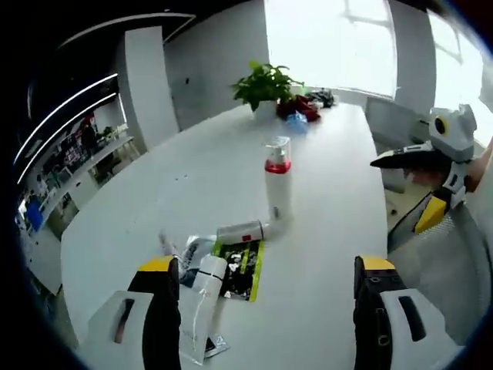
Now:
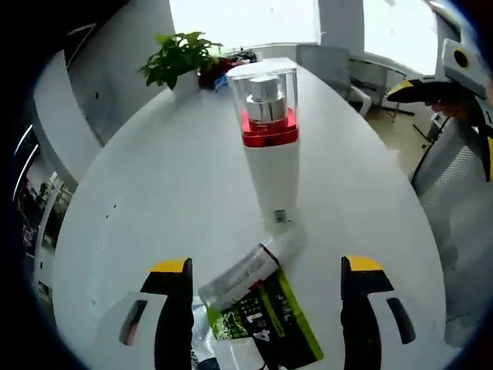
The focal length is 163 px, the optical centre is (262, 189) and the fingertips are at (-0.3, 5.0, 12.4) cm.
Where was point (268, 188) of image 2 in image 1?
[273, 194]
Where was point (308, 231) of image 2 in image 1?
[294, 226]
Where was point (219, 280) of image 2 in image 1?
[231, 227]
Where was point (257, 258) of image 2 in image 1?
[254, 227]
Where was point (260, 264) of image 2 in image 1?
[253, 228]
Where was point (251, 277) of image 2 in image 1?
[246, 231]
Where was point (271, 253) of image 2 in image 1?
[261, 227]
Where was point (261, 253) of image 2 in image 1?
[257, 225]
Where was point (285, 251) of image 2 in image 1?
[270, 231]
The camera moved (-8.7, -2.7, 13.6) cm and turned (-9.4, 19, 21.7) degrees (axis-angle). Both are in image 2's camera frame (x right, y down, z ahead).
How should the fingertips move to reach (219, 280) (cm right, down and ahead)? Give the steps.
Match in image 1: (231, 227)
Lens distortion: too large to triangulate
Depth: about 13.0 cm
Right of the camera: about -4.0 cm
Down from the camera: about 8.3 cm
Offset = (right, down, depth) - fingertips = (-4.0, 8.3, 13.0) - (-0.3, 5.0, 12.4) = (-3.7, 3.3, 0.6) cm
Between the fingers? no
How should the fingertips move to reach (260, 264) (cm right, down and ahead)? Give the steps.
Match in image 1: (253, 228)
Lens distortion: small
Without the rotation = (253, 228) rotated by (9.4, -19, -21.7) degrees = (209, 213)
Parallax in x = 209 - 260 = -51 px
Pixels from centre = 209 - 262 = -53 px
Depth = (focal length * move right - pixels from centre * move ahead) / parallax = (163 * (-8.7) - (-53) * 13.6) / (-51) = (-1418.1 - (-720.8)) / (-51) = -697.3 / (-51) = 13.7 cm
Right of the camera: about -0.3 cm
Down from the camera: about 6.7 cm
Offset = (right, down, depth) - fingertips = (-0.3, 6.7, 13.7) - (-0.3, 5.0, 12.4) = (0.0, 1.7, 1.3) cm
Between the fingers? maybe
